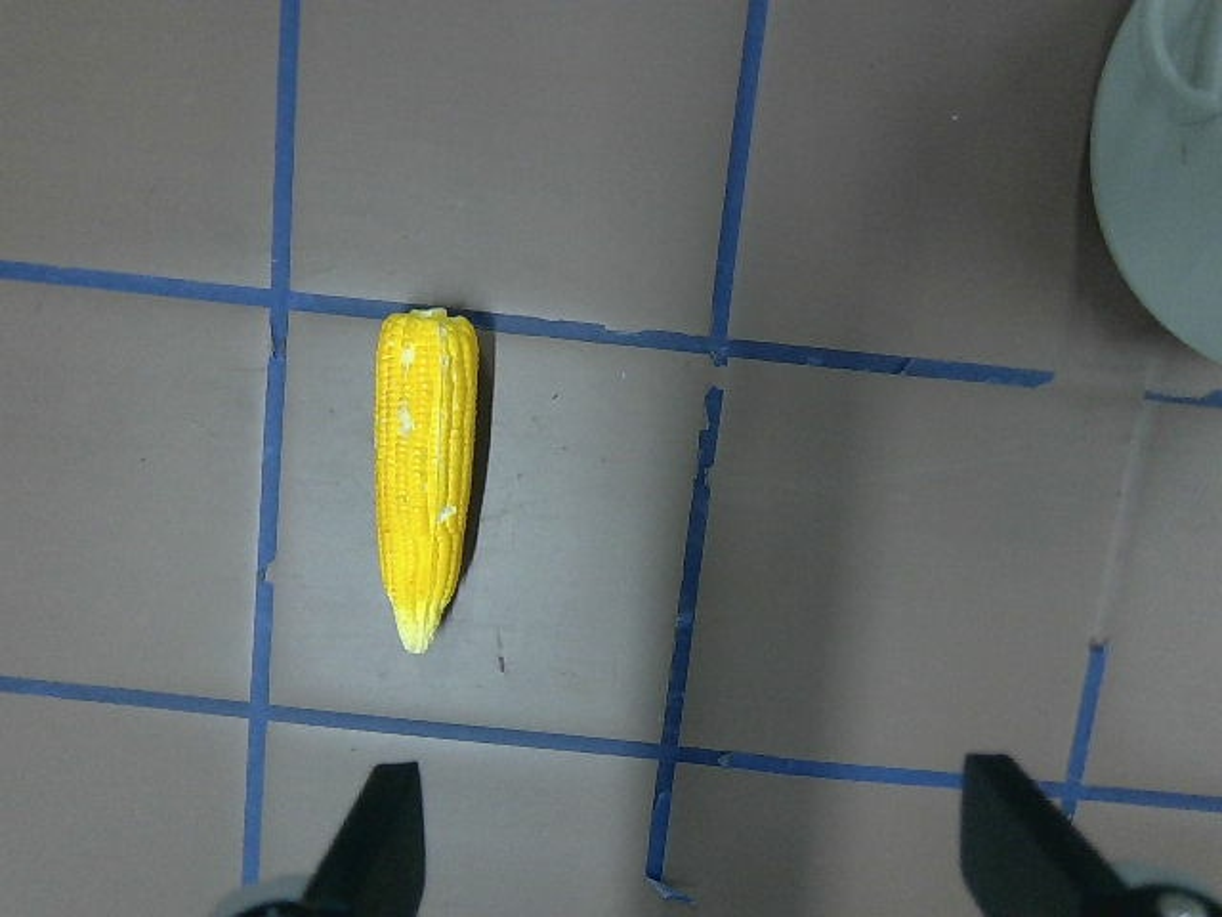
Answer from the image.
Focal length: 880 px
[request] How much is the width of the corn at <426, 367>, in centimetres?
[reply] The physical width of the corn at <426, 367> comes out to 4.9 centimetres.
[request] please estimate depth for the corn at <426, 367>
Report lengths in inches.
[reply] The corn at <426, 367> lies at roughly 17.4 inches from the camera.
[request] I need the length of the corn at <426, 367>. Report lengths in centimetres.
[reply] End to end, the corn at <426, 367> spans about 18.6 centimetres.
